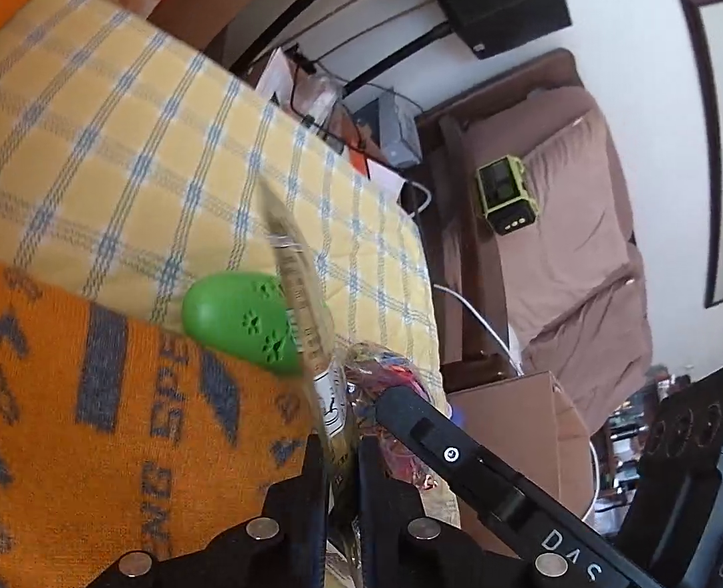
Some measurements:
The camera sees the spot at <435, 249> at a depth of 663 millimetres.
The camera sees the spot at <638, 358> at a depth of 1496 millimetres.
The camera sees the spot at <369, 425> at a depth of 154 millimetres.
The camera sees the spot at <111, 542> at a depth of 82 millimetres.
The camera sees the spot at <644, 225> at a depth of 1230 millimetres.
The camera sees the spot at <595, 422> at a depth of 1724 millimetres.
